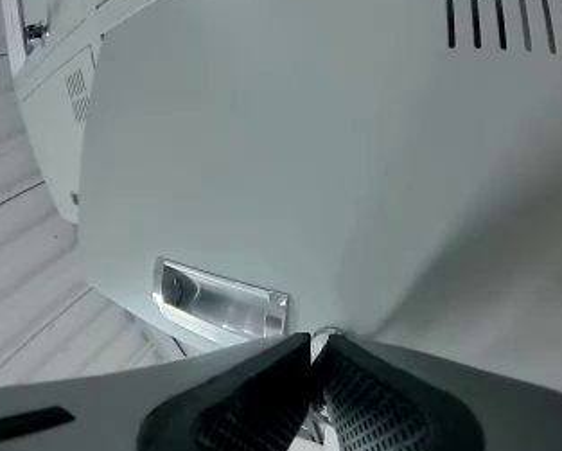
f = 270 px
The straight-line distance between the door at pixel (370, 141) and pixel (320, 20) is 71 mm.
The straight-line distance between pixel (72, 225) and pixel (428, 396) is 1958 mm.
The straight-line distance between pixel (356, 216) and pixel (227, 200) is 75 mm.
